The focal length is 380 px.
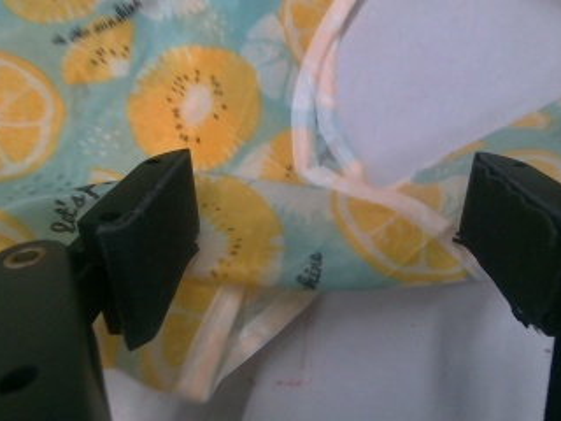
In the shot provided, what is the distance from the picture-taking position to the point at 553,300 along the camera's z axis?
72 millimetres

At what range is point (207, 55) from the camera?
0.422 feet

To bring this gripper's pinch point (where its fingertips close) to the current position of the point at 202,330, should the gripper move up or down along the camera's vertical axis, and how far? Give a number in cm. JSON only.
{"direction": "down", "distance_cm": 3.6}

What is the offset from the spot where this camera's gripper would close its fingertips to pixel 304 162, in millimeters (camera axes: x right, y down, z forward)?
(-4, -11, 13)

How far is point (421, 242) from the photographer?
0.342 feet

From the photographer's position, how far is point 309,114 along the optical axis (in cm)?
13.0

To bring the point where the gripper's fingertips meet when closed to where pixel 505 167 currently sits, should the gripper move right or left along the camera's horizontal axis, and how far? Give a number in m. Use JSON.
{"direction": "right", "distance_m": 0.043}

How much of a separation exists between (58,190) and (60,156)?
0.035ft

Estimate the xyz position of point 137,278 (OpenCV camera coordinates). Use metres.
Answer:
(-0.028, 0.013, 0.077)

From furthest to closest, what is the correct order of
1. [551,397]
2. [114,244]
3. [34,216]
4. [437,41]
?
[437,41]
[551,397]
[34,216]
[114,244]

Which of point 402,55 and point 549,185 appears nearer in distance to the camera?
point 549,185

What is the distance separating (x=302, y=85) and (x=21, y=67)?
0.286ft

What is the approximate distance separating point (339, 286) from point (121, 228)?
57 mm

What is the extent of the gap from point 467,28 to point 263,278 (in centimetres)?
13.5

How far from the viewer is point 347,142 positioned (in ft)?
0.424

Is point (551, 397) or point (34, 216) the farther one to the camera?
point (551, 397)

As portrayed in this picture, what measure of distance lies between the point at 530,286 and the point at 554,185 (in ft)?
0.079

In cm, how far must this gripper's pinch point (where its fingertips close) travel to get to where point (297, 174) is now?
1.5

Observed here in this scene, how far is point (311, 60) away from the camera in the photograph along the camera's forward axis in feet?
0.459

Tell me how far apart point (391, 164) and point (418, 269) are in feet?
0.142

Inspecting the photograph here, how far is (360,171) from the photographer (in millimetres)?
124

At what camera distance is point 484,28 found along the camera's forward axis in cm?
15.4

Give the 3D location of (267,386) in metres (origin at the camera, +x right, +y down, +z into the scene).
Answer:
(-0.004, 0.055, 0.118)

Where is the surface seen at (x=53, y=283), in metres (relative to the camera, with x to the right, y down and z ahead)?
(-0.038, 0.012, 0.067)

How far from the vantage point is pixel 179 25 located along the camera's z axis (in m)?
0.138

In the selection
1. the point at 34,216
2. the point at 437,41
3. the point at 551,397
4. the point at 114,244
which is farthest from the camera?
the point at 437,41

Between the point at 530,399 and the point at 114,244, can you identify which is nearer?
the point at 114,244
